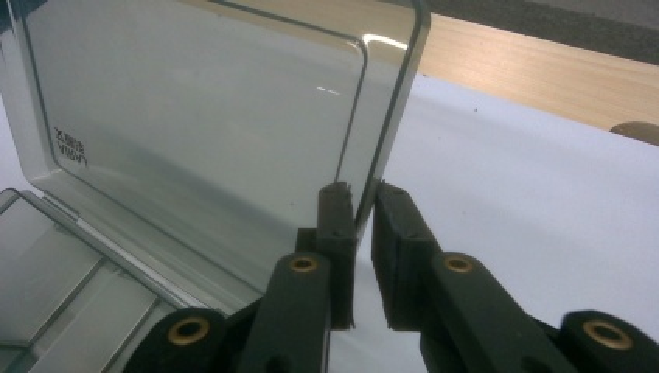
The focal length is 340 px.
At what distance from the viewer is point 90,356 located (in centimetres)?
17.2

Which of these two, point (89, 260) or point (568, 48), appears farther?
point (568, 48)

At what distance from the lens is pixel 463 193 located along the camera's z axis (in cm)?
20.1

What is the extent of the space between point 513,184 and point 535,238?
3.4 centimetres

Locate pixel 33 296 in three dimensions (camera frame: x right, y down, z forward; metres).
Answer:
(-0.158, 0.059, 0.180)

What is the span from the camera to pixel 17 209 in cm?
19.1

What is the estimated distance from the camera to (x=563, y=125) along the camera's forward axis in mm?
216

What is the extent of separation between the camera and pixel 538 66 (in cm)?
26.7

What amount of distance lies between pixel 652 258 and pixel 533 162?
0.241 ft

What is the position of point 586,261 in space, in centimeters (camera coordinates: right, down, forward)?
(13.5, 3.9, 17.5)

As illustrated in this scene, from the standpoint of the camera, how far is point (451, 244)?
18.8cm

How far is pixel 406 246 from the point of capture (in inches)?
2.93

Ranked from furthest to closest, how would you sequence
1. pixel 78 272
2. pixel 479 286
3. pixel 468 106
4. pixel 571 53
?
pixel 571 53, pixel 468 106, pixel 78 272, pixel 479 286

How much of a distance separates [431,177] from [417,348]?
9.8cm

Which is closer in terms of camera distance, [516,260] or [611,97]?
[516,260]

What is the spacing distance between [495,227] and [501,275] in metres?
0.027

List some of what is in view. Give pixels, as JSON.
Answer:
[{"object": "lid", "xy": [202, 117]}]

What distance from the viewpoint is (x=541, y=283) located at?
0.173m
